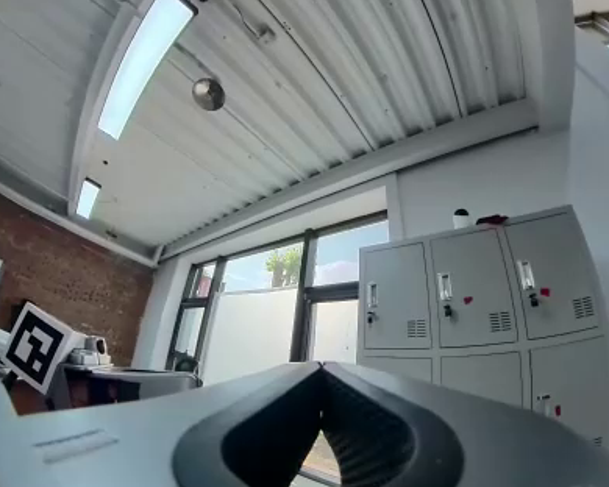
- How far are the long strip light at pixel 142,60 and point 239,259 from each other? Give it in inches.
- I'd say 106.9 inches.
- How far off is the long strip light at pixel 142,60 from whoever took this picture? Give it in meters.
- Its depth is about 0.949 meters.
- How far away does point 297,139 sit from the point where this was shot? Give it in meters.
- 1.864 meters or so.
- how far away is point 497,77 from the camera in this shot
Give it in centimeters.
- The camera is 107.5 centimeters from point 497,77.
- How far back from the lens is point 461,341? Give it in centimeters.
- Around 67.3 centimeters.
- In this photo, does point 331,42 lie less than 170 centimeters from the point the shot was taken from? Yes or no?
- yes
